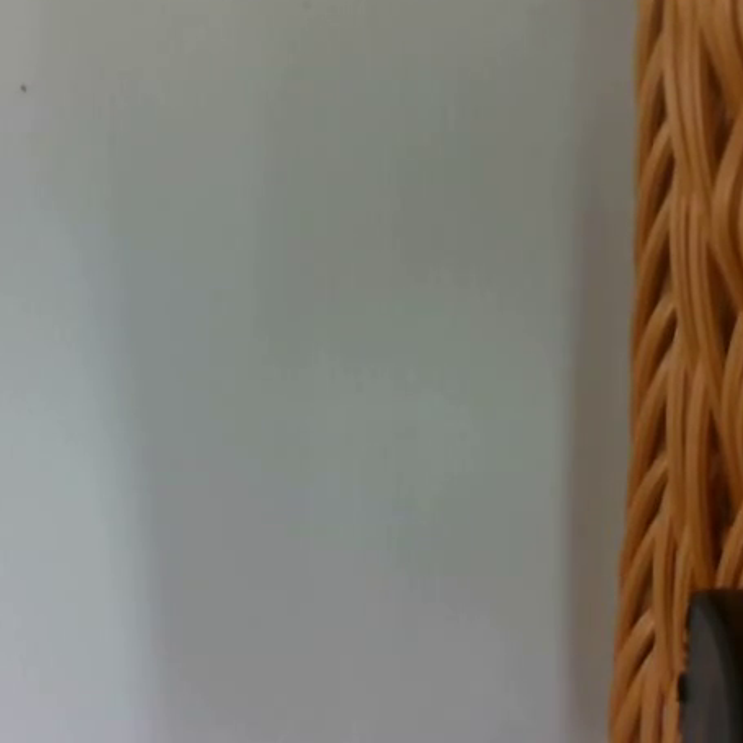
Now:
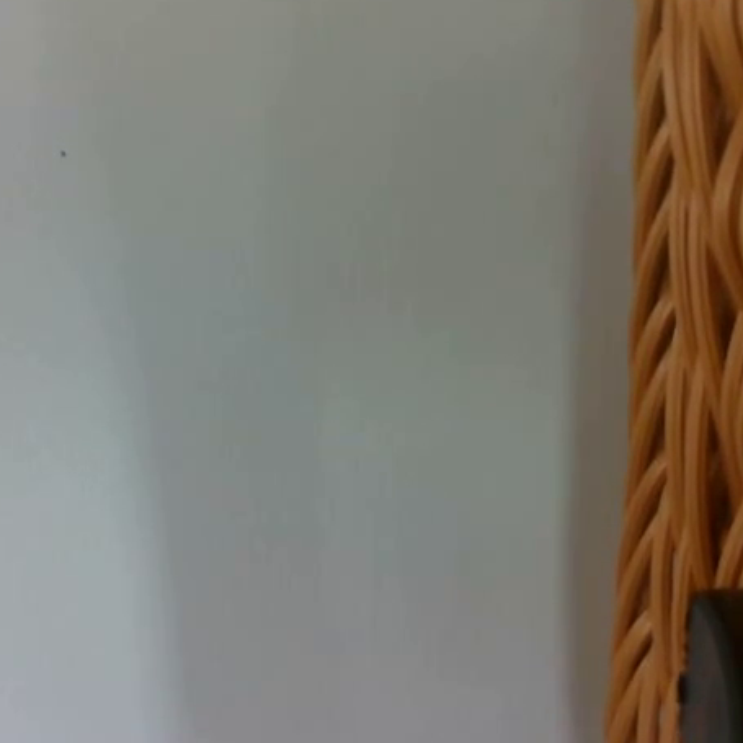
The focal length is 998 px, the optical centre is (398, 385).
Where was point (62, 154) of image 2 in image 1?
[27, 92]
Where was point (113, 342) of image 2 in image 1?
[81, 288]
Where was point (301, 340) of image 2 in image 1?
[275, 290]
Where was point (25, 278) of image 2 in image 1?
out of view
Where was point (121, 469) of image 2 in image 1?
[90, 419]
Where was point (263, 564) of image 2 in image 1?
[235, 517]
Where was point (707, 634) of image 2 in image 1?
on the gripper
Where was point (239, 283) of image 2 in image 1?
[211, 230]
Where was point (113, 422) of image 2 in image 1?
[81, 371]
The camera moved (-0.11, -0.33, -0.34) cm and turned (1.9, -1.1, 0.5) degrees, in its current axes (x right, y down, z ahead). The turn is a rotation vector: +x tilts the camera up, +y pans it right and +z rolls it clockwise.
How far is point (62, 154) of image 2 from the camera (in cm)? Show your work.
Same point in image 1: (27, 92)
Lens distortion: small
Corrected for the turn = (27, 92) rotated by (-1.9, 1.1, -0.5) degrees = (50, 133)
Parallax in y = 133 - 154 = -21 px
Pixels from centre = 133 - 385 = -252 px
Depth = (focal length * move down - pixels from centre * move ahead) / parallax = (998 * (-0.33) - (-252) * (-0.34)) / (-21) = (-329.34 - 85.68) / (-21) = -415.02 / (-21) = 19.8 cm
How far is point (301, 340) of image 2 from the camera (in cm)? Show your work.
Same point in image 1: (275, 290)
Lens distortion: small
Corrected for the turn = (275, 290) rotated by (-1.9, 1.1, -0.5) degrees = (294, 324)
Parallax in y = 324 - 340 = -16 px
Pixels from centre = 324 - 385 = -61 px
Depth = (focal length * move down - pixels from centre * move ahead) / parallax = (998 * (-0.33) - (-61) * (-0.34)) / (-16) = (-329.34 - 20.74) / (-16) = -350.08 / (-16) = 21.9 cm
